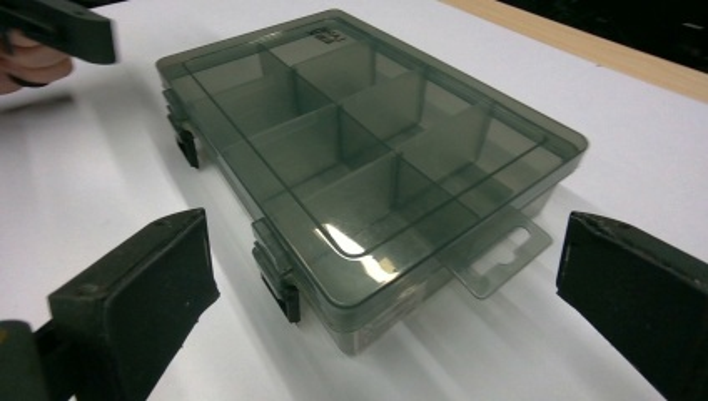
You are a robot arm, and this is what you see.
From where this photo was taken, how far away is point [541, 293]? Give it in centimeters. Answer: 16 centimeters.
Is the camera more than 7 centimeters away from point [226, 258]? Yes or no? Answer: Yes.
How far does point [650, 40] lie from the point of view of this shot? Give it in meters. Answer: 1.45 meters.
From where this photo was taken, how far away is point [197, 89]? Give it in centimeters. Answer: 19 centimeters.
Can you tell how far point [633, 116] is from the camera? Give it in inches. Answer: 10 inches.
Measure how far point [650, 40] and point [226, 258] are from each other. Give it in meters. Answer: 1.91 meters.
